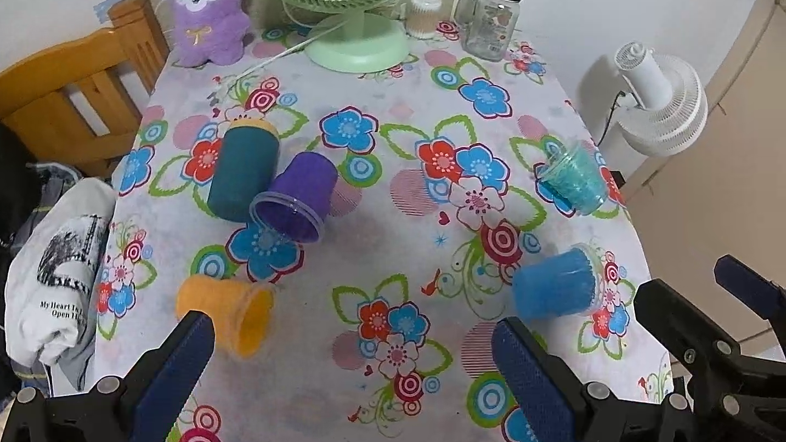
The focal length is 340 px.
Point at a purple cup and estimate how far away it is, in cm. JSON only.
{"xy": [293, 204], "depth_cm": 29.3}
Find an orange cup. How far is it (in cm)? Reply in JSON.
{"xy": [238, 306], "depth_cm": 25.2}
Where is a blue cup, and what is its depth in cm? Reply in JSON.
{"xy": [559, 286], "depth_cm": 26.9}
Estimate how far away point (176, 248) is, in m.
0.351
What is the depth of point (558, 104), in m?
0.467
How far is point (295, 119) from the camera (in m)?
0.437
